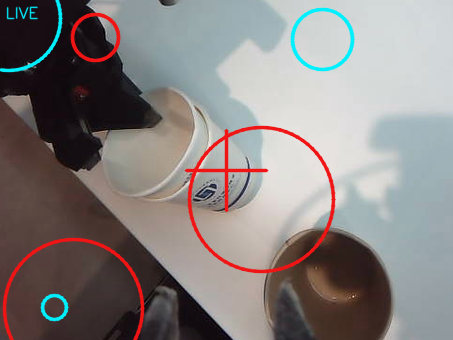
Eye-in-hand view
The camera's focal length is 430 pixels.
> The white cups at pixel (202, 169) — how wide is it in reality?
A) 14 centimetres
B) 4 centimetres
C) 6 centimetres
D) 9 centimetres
C
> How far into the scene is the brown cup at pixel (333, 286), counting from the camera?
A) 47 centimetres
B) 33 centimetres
B
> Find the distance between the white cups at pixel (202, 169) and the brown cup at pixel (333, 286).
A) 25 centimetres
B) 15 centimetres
B
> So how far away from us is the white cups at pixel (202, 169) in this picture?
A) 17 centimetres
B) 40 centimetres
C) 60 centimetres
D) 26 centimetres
D
